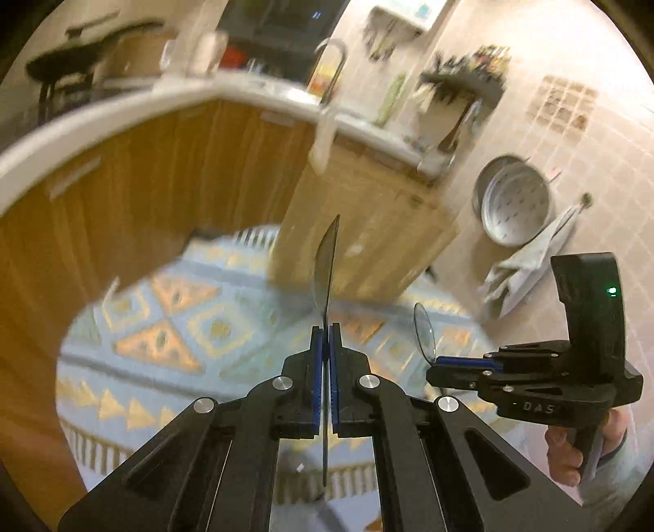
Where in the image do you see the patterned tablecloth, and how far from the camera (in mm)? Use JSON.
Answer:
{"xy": [184, 327], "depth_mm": 200}

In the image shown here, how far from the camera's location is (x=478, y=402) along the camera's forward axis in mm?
283

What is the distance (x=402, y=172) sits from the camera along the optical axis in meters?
1.03

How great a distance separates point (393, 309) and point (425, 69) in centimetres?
141.7

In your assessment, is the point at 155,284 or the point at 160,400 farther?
the point at 155,284

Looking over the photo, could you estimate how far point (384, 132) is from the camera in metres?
1.11

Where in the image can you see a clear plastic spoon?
(327,266)

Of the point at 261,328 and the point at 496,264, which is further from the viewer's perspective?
the point at 496,264

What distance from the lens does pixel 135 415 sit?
0.418 ft

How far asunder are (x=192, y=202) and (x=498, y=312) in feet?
4.17

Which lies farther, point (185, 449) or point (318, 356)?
point (318, 356)

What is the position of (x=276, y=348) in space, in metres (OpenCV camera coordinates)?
(-0.047, 0.074, 0.231)

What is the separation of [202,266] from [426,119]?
4.835 feet

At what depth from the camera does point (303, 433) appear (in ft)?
0.21

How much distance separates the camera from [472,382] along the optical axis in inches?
5.66

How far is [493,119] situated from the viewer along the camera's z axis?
718 mm

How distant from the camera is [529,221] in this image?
55.4 cm

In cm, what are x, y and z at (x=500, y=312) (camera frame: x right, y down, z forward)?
(49.2, 11.5, 58.2)

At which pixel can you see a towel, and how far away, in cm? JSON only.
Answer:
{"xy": [527, 266], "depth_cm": 47.2}

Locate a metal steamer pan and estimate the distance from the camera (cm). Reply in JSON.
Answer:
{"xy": [515, 205], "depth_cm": 61.2}

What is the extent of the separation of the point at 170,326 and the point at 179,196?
83.7 centimetres
